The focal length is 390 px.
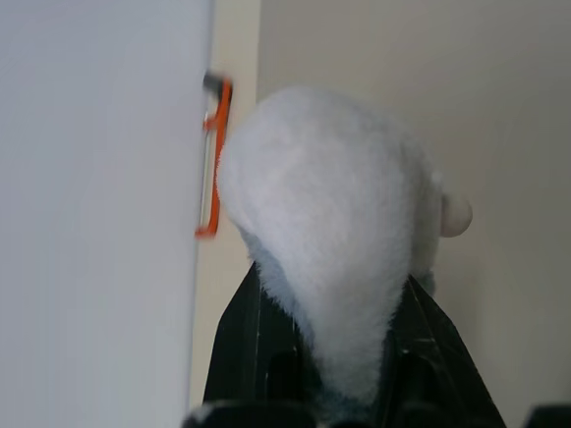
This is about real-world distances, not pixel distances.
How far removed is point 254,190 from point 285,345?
1.02 inches

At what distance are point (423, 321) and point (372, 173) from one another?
0.025m

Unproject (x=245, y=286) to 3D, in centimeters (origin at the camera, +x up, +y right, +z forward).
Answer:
(-1.2, -0.7, 6.5)

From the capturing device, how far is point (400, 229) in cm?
6.4

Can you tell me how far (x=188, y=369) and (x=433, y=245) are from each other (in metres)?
0.560

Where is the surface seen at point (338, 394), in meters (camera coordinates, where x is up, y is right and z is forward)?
(-0.029, 0.008, 0.061)

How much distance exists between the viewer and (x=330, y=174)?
0.204ft

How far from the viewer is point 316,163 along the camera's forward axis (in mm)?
63

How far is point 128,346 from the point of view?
52.0 centimetres

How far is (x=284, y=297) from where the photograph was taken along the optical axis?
0.062 meters

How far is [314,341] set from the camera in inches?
2.39

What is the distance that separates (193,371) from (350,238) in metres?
0.569

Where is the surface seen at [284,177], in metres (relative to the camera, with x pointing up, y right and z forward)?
(0.006, 0.000, 0.064)

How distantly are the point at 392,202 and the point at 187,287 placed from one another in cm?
53.5

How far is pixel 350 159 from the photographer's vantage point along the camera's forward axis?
2.52 inches

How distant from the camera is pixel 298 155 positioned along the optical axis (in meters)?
0.065

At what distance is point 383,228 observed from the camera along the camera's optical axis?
0.062 metres
